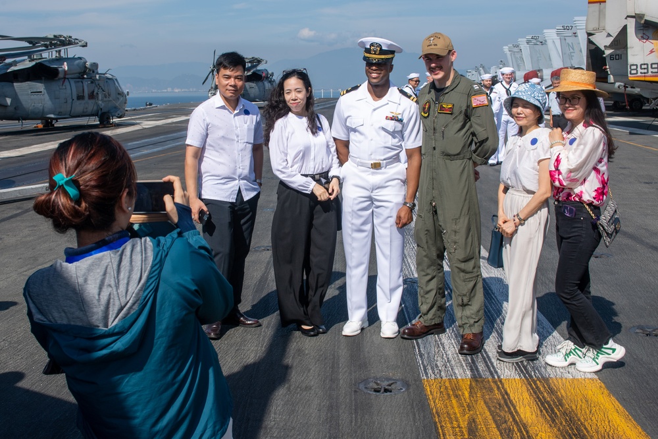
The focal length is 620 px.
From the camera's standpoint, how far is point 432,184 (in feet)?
14.7

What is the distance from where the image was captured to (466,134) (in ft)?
14.2

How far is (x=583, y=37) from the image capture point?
4222 centimetres

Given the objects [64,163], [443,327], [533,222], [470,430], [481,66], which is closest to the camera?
[64,163]

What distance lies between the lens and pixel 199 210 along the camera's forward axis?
462cm

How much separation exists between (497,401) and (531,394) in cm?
26

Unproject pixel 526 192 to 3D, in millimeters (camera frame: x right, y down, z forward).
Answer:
(1327, -179, 4141)

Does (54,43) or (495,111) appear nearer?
(495,111)

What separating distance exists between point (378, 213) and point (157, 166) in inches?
483

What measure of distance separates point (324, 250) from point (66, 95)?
2744 centimetres

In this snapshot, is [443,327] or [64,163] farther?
[443,327]

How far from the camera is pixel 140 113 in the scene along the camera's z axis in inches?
1716

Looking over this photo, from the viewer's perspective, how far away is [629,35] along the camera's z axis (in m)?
22.6

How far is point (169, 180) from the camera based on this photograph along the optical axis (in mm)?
2301

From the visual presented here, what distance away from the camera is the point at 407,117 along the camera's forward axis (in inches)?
175

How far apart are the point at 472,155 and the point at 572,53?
148 feet

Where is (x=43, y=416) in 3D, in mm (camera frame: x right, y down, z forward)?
(-1715, 1181, 3699)

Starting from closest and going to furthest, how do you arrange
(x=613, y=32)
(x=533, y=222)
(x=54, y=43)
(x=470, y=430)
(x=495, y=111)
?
1. (x=470, y=430)
2. (x=533, y=222)
3. (x=495, y=111)
4. (x=613, y=32)
5. (x=54, y=43)

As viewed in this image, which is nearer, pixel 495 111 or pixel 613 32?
pixel 495 111

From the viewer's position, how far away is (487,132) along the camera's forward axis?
4.24 meters

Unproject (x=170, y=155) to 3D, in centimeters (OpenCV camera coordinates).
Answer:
(-474, -189, 1834)

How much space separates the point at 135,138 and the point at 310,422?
75.7ft

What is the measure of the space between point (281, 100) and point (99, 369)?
3252mm
